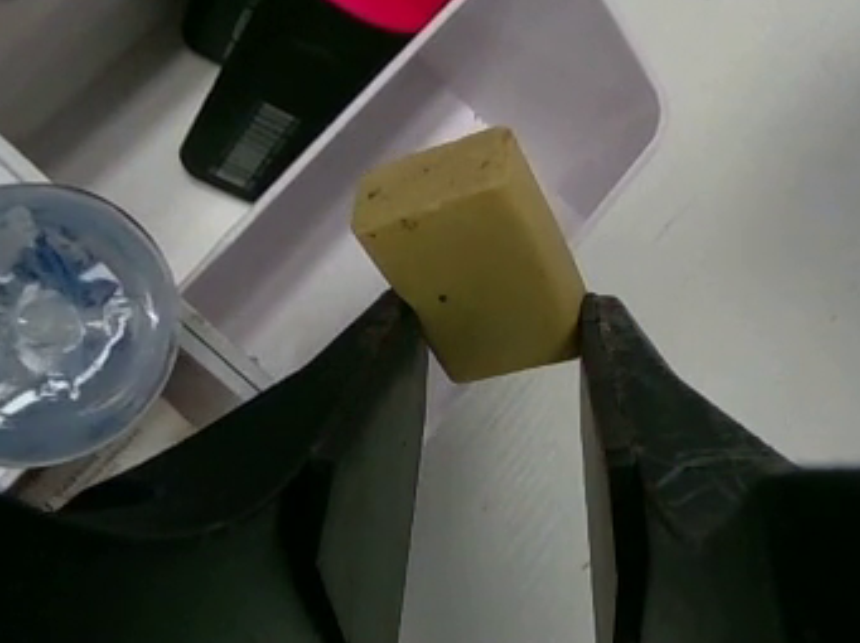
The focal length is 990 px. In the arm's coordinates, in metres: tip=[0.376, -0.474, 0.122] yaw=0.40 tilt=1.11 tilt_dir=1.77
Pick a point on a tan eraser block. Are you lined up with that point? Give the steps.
Tan eraser block: pixel (452, 220)
Spot straight below the gripper: (502, 315)
Offset right in the image ≈ -0.015 m
Offset up in the image ≈ 0.010 m
Image right, in the arm's axes = (cos(yaw), sin(yaw)) = (cos(0.40), sin(0.40)) = (0.921, 0.389)
Image up, in the arm's axes = (-sin(yaw), cos(yaw)) = (-0.389, 0.921)
Move = offset right × image right + offset up × image up = -0.015 × (0.921, 0.389) + 0.010 × (-0.389, 0.921) = (-0.018, 0.003) m
New position = tip + move = (0.376, -0.474) + (-0.018, 0.003) = (0.358, -0.471) m
Distance to move = √((-0.018)² + 0.003²) = 0.018 m
Lined up (within 0.02 m)? 0.018 < 0.02, so yes
